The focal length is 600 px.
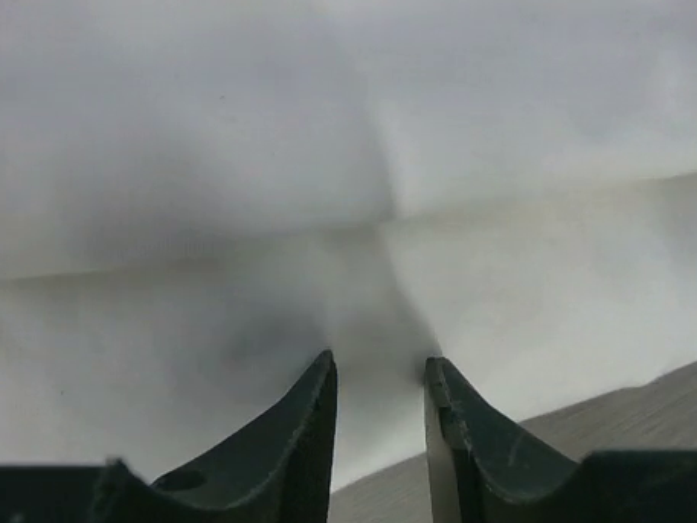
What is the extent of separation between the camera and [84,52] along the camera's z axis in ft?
0.343

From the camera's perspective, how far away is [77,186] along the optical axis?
0.104 metres

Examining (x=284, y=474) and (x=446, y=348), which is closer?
(x=284, y=474)

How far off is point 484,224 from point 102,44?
0.089 m

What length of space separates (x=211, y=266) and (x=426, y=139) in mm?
53

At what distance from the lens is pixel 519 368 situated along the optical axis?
0.155 m

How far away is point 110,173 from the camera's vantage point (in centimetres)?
10.5

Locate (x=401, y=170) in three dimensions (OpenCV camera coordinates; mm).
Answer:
(11, -18, 118)

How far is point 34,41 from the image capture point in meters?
0.103

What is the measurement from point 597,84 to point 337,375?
0.290 feet

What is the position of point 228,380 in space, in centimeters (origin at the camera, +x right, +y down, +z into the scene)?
(-2.7, 2.7, 13.7)

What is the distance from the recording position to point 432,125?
11.9cm

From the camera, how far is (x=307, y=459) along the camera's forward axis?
0.290 ft

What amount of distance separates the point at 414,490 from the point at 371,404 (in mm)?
86

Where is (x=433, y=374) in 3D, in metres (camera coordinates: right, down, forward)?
(0.018, 0.024, 0.125)

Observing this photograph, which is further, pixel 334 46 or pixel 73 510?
pixel 334 46

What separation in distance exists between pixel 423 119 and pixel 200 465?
0.247 feet

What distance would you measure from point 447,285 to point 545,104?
48 mm

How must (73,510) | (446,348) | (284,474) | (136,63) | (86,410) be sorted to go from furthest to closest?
(446,348) → (86,410) → (136,63) → (284,474) → (73,510)

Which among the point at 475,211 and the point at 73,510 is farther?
the point at 475,211

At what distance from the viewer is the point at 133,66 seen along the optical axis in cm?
10.6

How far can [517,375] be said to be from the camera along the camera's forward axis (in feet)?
0.511

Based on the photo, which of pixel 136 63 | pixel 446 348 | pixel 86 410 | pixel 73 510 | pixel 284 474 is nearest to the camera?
pixel 73 510
